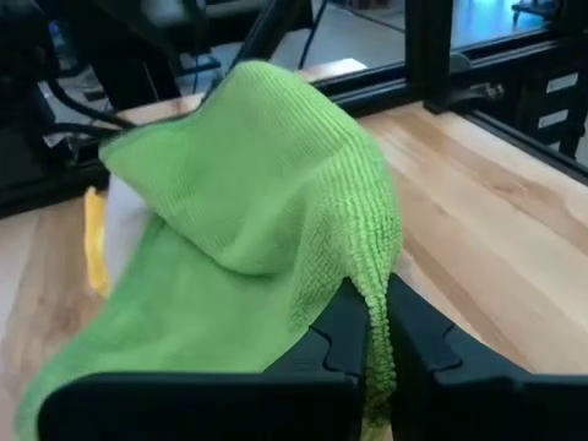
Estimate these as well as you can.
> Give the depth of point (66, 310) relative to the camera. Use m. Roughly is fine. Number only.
0.24
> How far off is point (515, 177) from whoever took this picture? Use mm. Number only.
270
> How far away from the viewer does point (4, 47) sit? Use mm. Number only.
279
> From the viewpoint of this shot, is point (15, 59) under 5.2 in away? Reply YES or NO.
NO
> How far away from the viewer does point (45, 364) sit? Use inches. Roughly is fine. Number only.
8
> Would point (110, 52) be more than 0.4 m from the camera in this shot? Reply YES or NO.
YES
